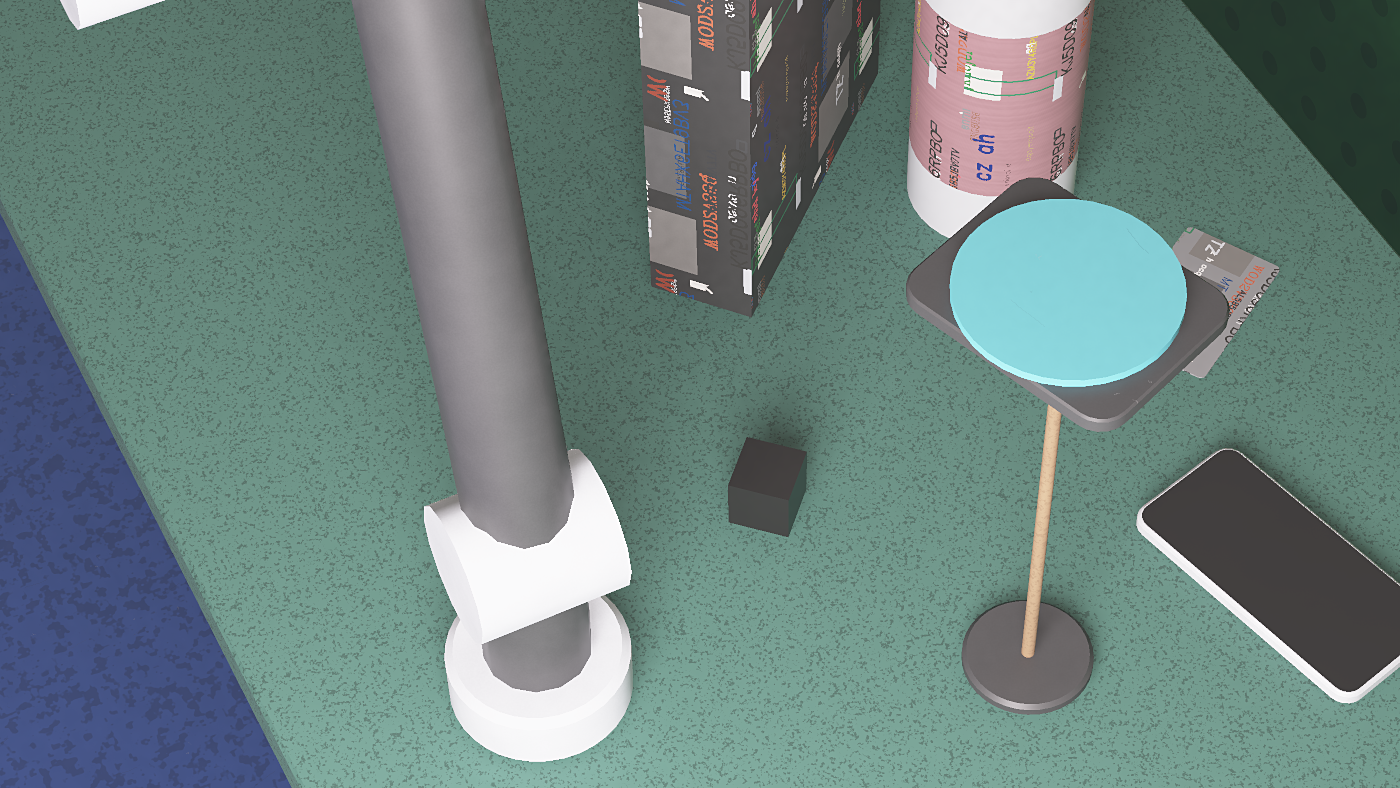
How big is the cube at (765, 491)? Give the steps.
Real size ≈ 4.2 cm
Opposite edges: (756, 528), (777, 444)
Size in the image = √((777 - 756)² + (528 - 444)²) = 87 px
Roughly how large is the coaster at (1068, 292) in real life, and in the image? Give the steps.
Real size ≈ 9.5 cm
Opposite edges: (950, 292), (1186, 292)
Size in the image = 1186 - 950 = 236 px
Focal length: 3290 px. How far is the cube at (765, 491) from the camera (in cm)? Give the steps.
Distance = focal length × real size / size in the image = 3290 × 4.2 / 87 = 158.8 cm
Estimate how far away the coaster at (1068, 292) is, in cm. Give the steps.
Distance = focal length × real size / size in the image = 3290 × 9.5 / 236 = 132.4 cm
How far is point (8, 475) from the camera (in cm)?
273.3
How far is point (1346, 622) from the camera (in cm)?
154.8
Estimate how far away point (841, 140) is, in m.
1.746
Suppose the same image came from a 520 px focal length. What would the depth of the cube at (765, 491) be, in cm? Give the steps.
Distance = focal length × real size / size in the image = 520 × 4.2 / 87 = 25.1 cm
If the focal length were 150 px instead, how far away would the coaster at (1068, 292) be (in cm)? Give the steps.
Distance = focal length × real size / size in the image = 150 × 9.5 / 236 = 6.0 cm
